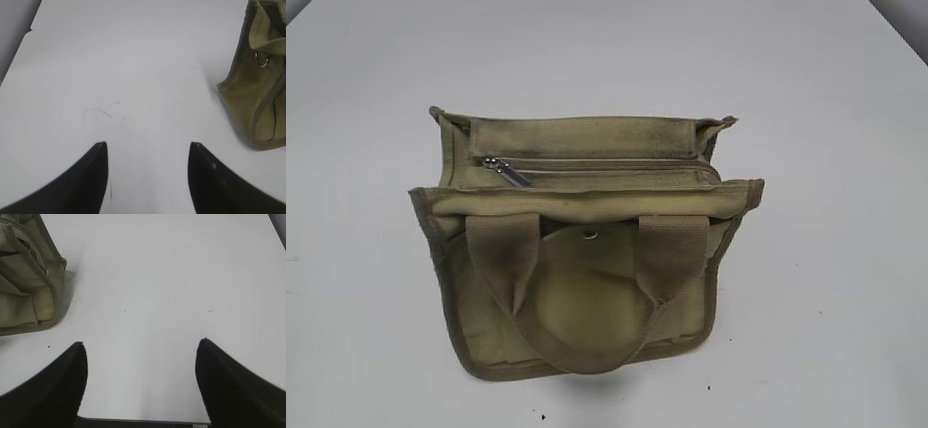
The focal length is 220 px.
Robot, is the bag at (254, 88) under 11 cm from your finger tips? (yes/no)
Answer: no
